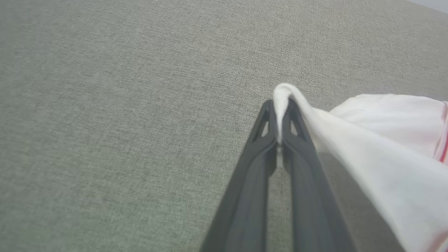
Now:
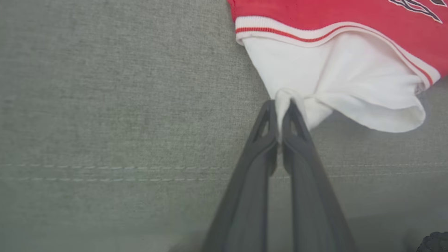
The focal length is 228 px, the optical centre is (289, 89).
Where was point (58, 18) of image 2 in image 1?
[135, 165]
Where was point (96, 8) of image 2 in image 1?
[169, 156]
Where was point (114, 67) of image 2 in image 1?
[173, 226]
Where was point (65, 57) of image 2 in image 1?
[132, 210]
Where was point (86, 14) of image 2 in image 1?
[160, 162]
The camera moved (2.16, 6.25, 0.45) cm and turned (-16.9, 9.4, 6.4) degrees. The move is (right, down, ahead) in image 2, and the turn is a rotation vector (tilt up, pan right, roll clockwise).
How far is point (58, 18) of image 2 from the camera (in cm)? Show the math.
Same point in image 1: (135, 165)
Lens distortion: too large to triangulate
Depth ≈ 13.0 cm
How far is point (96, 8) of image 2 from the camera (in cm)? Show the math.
Same point in image 1: (169, 156)
Lens distortion: too large to triangulate
Depth ≈ 13.8 cm
